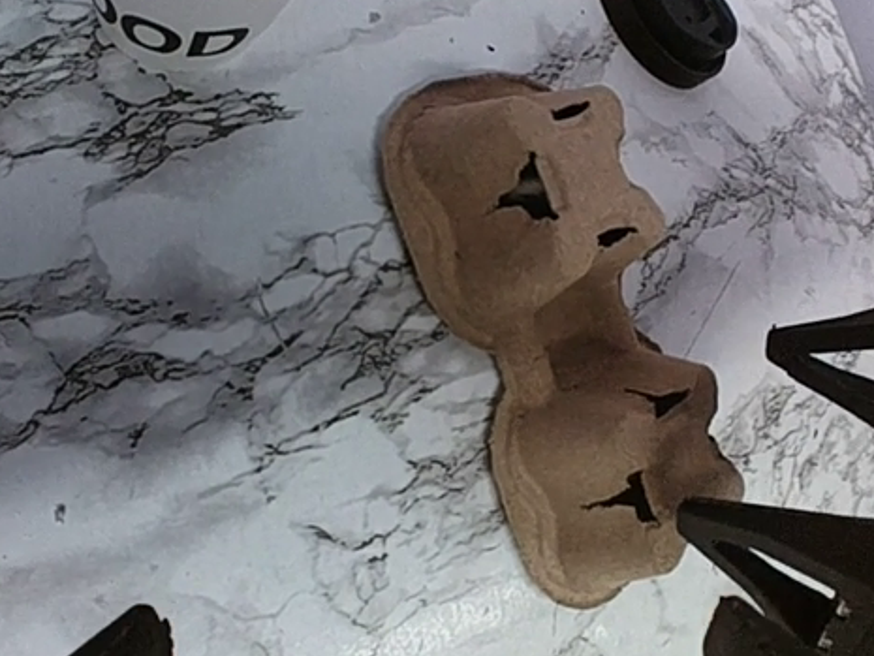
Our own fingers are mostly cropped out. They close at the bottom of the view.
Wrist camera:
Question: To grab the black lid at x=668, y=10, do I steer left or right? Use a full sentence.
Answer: For alignment with the black lid at x=668, y=10, the direction of travel is right.

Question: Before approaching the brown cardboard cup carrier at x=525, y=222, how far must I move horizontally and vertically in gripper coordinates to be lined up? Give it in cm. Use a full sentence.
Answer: The in-plane displacement from the gripper axis to the brown cardboard cup carrier at x=525, y=222 amounts to 2.8 centimetres right and 3.2 centimetres up.

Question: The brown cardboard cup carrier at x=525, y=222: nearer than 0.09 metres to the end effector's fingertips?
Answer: No

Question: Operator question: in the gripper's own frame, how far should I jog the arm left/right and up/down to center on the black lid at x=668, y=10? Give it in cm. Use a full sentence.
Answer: To line the gripper up with the black lid at x=668, y=10 in its own frame, it should move 11.6 centimetres right and 10.9 centimetres up.

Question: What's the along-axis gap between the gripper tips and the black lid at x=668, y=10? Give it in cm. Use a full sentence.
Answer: The gripper's remaining advance to be level with the black lid at x=668, y=10 is 25.0 centimetres.

